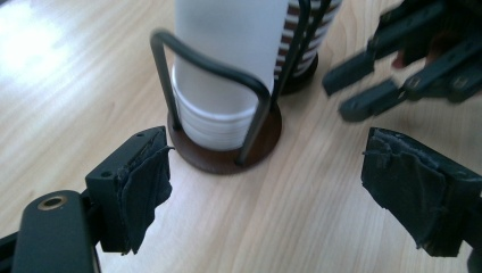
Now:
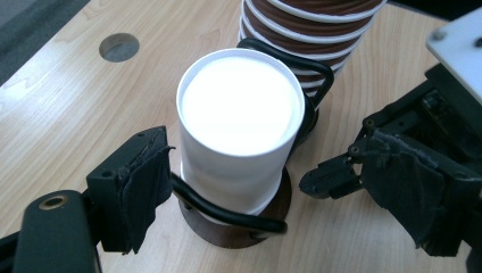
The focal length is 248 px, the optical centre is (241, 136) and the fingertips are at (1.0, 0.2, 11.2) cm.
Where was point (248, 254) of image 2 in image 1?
[230, 181]
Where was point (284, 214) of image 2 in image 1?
[272, 147]
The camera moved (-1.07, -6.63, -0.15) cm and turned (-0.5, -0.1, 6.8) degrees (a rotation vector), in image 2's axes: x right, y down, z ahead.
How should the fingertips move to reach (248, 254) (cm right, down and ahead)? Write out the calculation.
In image 1: (230, 181)
Lens distortion: small
With the camera's turn undone = (230, 181) rotated by (0.5, 0.1, -6.8) degrees = (236, 180)
Disparity in y = 180 - 254 = -74 px
Pixels from centre = 180 - 136 = 44 px
Depth = (focal length × move down - pixels from centre × move ahead) / disparity = (248 × (-6.63) - 44 × (-0.15)) / (-74) = (-1644.24 - (-6.6)) / (-74) = -1637.64 / (-74) = 22.1 cm
Right of the camera = (x - centre x) × depth / focal length = (248 - 241) × 22.1 / 248 = 0.6 cm
Down from the camera = (y - centre y) × depth / focal length = (254 - 136) × 22.1 / 248 = 10.5 cm
From the fingertips = (right, down, depth) - fingertips = (0.6, 10.5, 22.1) - (1.0, 0.2, 11.2) = (-0.4, 10.3, 10.9) cm
Is that point where the fingertips would close? no
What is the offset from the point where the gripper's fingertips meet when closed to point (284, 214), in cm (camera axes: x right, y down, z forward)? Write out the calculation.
In image 1: (272, 147)
Lens distortion: small
With the camera's turn undone = (272, 147) rotated by (0.5, 0.1, -6.8) degrees = (273, 141)
Disparity in y = 141 - 214 = -73 px
Pixels from centre = 141 - 136 = 5 px
Depth = (focal length × move down - pixels from centre × move ahead) / disparity = (248 × (-6.63) - 5 × (-0.15)) / (-73) = (-1644.24 - (-0.75)) / (-73) = -1643.49 / (-73) = 22.5 cm
Right of the camera = (x - centre x) × depth / focal length = (284 - 241) × 22.5 / 248 = 3.9 cm
Down from the camera = (y - centre y) × depth / focal length = (214 - 136) × 22.5 / 248 = 7.1 cm
From the fingertips = (right, down, depth) - fingertips = (3.9, 7.1, 22.5) - (1.0, 0.2, 11.2) = (2.9, 6.9, 11.3) cm
Is that point where the fingertips would close? no
